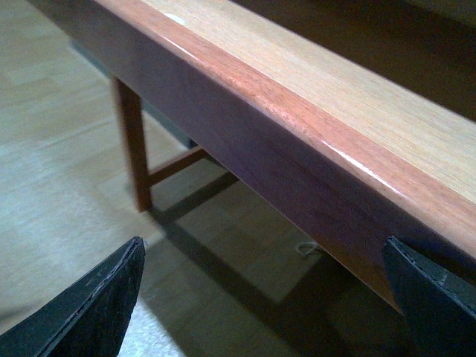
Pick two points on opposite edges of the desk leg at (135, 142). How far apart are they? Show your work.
Real span ≈ 4.9 cm
Opposite edges: (124, 145), (144, 141)
Span in the image = √((144 − 124)² + (145 − 141)²) = 20 px
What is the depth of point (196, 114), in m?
0.15
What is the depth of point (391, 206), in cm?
9.5
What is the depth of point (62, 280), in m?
0.76
